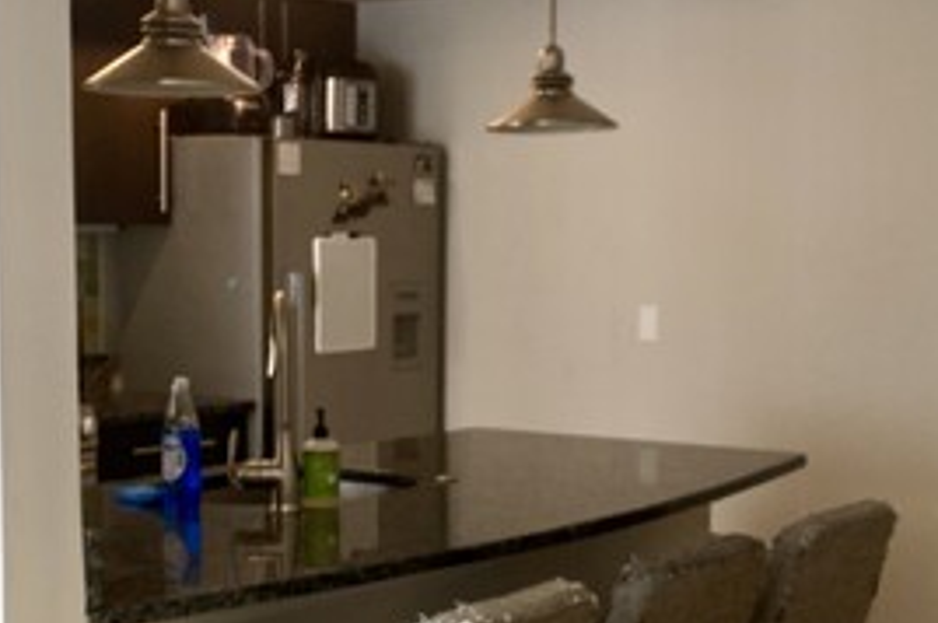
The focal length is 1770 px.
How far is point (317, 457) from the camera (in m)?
3.359
